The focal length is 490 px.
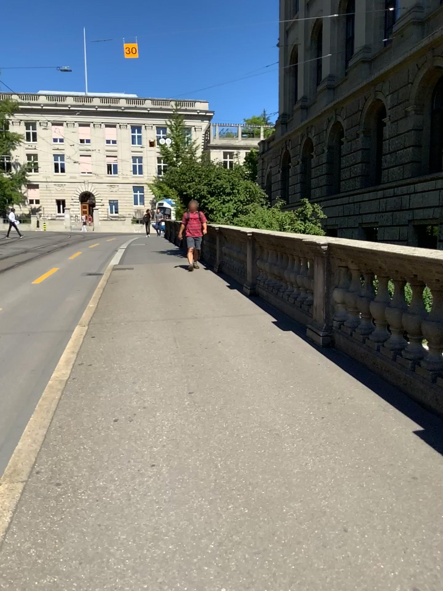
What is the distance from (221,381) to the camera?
412 cm

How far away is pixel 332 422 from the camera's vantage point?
10.7 ft

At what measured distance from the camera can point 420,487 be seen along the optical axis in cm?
245

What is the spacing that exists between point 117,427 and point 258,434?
0.94 metres

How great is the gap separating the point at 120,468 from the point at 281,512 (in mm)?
957

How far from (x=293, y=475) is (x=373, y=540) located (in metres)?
0.60

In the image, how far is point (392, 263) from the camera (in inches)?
149

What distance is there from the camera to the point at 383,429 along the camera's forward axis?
10.2ft

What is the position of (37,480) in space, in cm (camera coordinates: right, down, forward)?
(-101, 101, 266)

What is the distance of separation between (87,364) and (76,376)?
0.98 feet

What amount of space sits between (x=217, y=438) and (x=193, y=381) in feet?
3.48

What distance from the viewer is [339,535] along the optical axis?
2137mm

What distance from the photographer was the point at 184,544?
212cm

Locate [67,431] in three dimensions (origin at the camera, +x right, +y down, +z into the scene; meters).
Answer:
(-1.03, 0.91, 3.24)

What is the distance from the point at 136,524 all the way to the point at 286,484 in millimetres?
785

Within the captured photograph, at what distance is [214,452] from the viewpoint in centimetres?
292

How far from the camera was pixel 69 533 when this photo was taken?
2.20 metres

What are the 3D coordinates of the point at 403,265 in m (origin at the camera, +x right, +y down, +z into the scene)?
(1.35, -0.21, 3.65)
